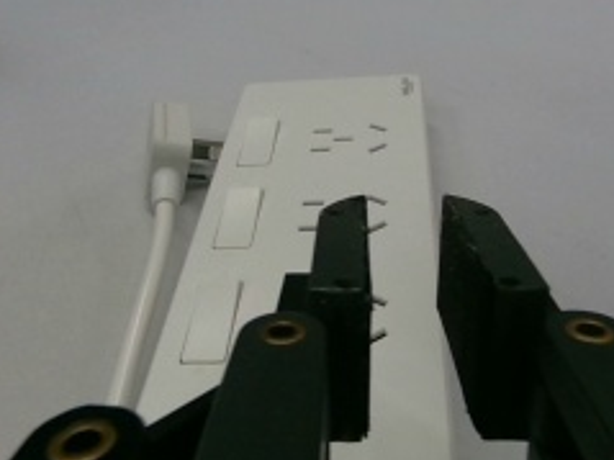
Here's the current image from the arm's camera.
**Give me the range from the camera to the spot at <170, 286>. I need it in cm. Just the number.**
21.7

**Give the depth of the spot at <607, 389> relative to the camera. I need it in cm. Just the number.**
5.8

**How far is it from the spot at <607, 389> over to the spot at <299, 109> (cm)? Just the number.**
20.3

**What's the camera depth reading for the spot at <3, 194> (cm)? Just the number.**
27.3

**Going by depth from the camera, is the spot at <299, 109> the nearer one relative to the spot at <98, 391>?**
No

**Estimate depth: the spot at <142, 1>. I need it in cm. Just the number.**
41.5

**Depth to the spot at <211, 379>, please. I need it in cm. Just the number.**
15.9

